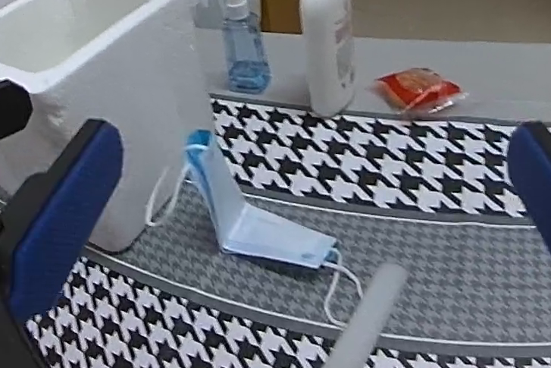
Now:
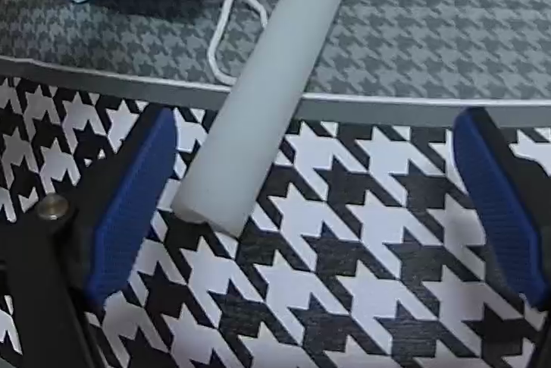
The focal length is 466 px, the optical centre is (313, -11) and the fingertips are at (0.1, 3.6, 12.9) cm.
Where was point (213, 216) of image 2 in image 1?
out of view
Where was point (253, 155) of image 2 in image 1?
[352, 365]
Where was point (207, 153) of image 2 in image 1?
[328, 364]
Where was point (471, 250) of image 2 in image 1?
out of view
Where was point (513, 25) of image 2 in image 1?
[504, 299]
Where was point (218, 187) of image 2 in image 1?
out of view
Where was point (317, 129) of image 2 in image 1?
[387, 353]
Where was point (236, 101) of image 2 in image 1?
[345, 338]
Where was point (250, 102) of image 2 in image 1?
[353, 338]
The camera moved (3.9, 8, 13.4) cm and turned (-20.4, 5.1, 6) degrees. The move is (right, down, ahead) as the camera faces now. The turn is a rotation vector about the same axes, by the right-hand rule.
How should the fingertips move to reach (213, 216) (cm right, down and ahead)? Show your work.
Same point in image 1: out of view, so can't triangulate
Depth ≈ 12.2 cm
Right of the camera ≈ -2.9 cm
Down from the camera ≈ 6.6 cm
From the fingertips = (right, down, depth) − fingertips = (-2.9, 6.6, 12.2) − (0.1, 3.6, 12.9) = (-3.0, 3.0, -0.7) cm
Between the fingers? no
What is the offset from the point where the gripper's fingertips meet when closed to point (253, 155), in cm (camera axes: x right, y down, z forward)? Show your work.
Same point in image 1: (352, 365)
Lens distortion: too large to triangulate
Depth ≈ 13.7 cm
Right of the camera ≈ -1.9 cm
Down from the camera ≈ 5.1 cm
From the fingertips = (right, down, depth) − fingertips = (-1.9, 5.1, 13.7) − (0.1, 3.6, 12.9) = (-2.0, 1.5, 0.8) cm
Between the fingers? maybe
